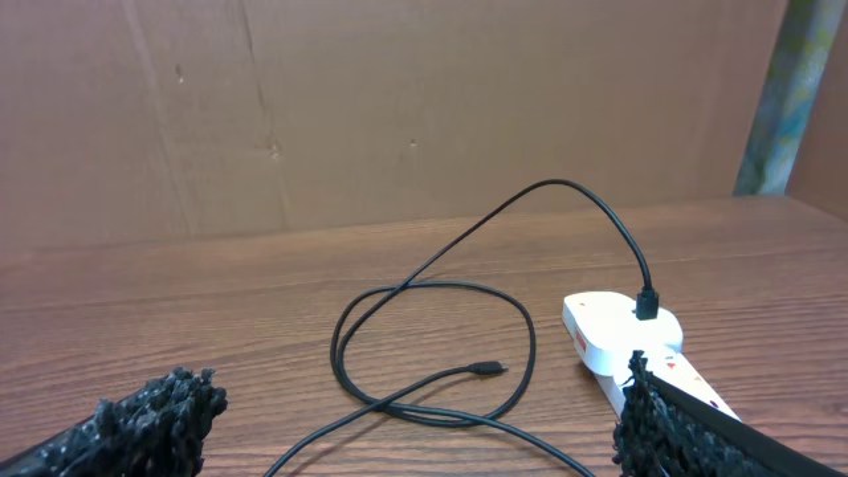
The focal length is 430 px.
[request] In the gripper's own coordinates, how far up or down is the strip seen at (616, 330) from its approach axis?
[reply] down 11.5 cm
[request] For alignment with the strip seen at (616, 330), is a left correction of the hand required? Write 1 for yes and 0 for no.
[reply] 0
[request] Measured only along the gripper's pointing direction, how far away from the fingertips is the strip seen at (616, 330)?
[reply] 17.7 cm
